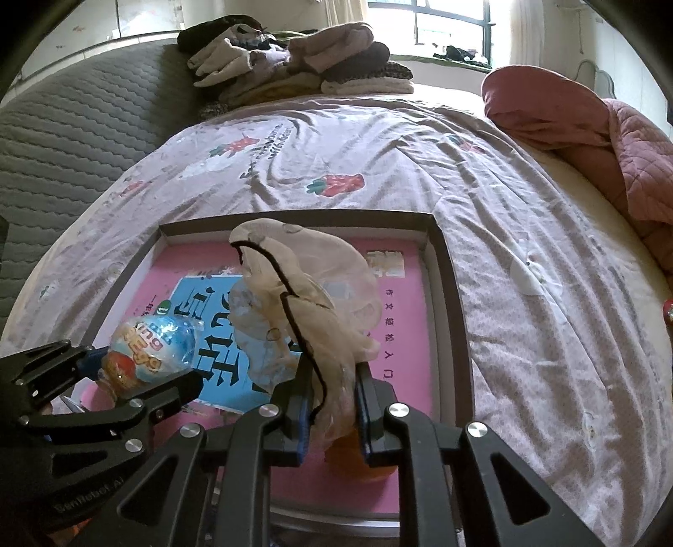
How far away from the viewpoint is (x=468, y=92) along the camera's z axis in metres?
0.945

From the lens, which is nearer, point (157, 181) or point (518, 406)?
point (518, 406)

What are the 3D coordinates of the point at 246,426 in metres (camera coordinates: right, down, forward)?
(-0.027, 0.040, 0.069)

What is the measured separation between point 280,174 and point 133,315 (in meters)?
0.262

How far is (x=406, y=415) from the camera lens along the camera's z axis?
73 millimetres

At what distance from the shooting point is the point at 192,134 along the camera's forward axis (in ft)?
1.963

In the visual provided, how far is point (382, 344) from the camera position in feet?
0.535

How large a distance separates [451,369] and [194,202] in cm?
37.0

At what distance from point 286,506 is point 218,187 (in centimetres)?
39.0

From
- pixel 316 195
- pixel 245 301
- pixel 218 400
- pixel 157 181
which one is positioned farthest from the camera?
pixel 157 181

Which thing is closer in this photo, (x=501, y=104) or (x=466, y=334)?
(x=466, y=334)

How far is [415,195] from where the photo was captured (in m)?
0.275

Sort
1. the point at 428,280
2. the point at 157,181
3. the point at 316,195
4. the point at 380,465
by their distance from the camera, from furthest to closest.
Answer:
the point at 157,181 > the point at 316,195 > the point at 428,280 > the point at 380,465

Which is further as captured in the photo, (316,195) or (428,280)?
(316,195)

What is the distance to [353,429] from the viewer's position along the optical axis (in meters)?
0.097

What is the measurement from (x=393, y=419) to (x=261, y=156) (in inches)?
17.21

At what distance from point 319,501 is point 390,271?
0.555 ft

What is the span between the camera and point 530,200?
25.8 centimetres

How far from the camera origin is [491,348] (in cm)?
15.2

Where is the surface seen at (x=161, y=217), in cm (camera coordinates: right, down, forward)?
(-24.7, -11.1, 29.8)

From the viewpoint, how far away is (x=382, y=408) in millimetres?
78

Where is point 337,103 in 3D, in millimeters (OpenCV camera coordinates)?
(11, -529, 574)

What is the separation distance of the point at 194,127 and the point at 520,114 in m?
1.008
